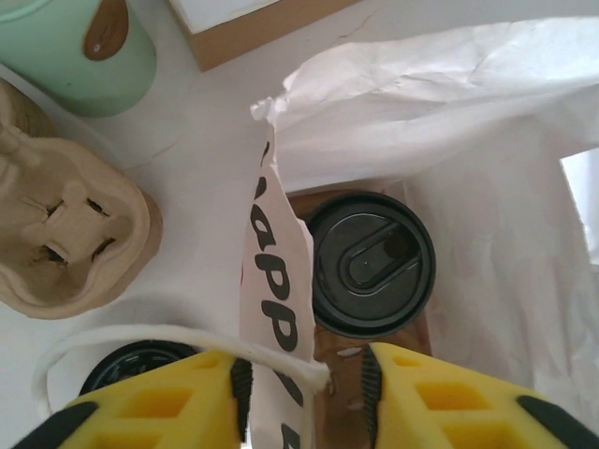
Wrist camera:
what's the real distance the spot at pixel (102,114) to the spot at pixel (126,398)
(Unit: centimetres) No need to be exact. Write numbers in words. thirty-three centimetres
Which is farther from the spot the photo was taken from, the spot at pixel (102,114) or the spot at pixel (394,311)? the spot at pixel (102,114)
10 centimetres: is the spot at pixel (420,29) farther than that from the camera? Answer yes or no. yes
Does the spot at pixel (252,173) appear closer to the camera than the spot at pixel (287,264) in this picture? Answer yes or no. no
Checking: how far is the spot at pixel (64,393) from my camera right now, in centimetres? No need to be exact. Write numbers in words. thirty-one centimetres
